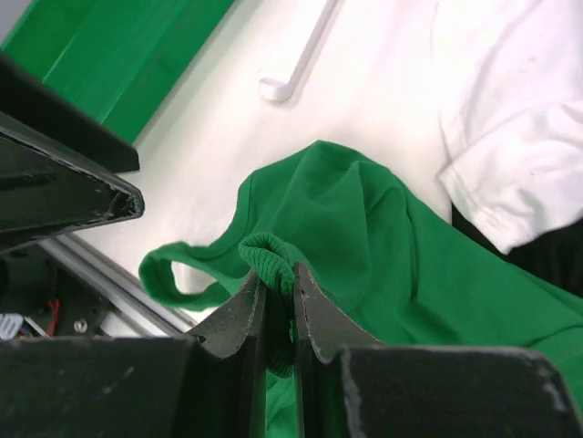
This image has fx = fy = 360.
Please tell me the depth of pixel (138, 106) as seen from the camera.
418 millimetres
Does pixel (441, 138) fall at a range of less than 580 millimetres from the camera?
yes
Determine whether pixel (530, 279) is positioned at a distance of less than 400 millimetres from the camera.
yes
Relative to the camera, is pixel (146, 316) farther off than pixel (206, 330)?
yes
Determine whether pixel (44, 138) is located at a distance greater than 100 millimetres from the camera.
yes
